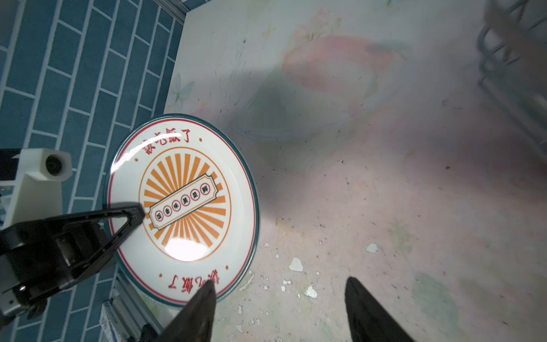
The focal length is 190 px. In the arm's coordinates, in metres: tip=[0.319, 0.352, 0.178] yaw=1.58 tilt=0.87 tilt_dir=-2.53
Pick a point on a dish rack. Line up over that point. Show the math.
Dish rack: at (502, 61)
Where the gripper would land: (352, 250)
Offset right in the picture ≈ 0.149 m
Offset up in the picture ≈ 0.167 m
Picture right, in the arm's axes = (cos(yaw), sin(yaw)) = (cos(1.58), sin(1.58)) = (-0.009, 1.000)
Picture up, in the arm's axes = (-sin(yaw), cos(yaw)) = (-1.000, -0.009)
Move = offset right · picture right + offset up · picture up = 0.149 · (-0.009, 1.000) + 0.167 · (-1.000, -0.009) = (-0.168, 0.147) m
Goal = tip + move = (0.319, 0.352) + (-0.168, 0.147) = (0.151, 0.499) m
Length of the move = √((-0.168)² + 0.147²) = 0.223 m
Lined up before the move (within 0.02 m)? 0.223 ≥ 0.02, so no
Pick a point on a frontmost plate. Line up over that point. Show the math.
Frontmost plate: at (179, 169)
Where the gripper would land: (352, 250)
Offset right in the picture ≈ -0.126 m
Offset up in the picture ≈ 0.080 m
Picture right, in the arm's axes = (cos(yaw), sin(yaw)) = (cos(1.58), sin(1.58)) = (-0.009, 1.000)
Picture up, in the arm's axes = (-sin(yaw), cos(yaw)) = (-1.000, -0.009)
Move = offset right · picture right + offset up · picture up = -0.126 · (-0.009, 1.000) + 0.080 · (-1.000, -0.009) = (-0.079, -0.127) m
Goal = tip + move = (0.319, 0.352) + (-0.079, -0.127) = (0.240, 0.225) m
Length of the move = √((-0.079)² + (-0.127)²) = 0.150 m
Lined up before the move (within 0.02 m)? 0.150 ≥ 0.02, so no
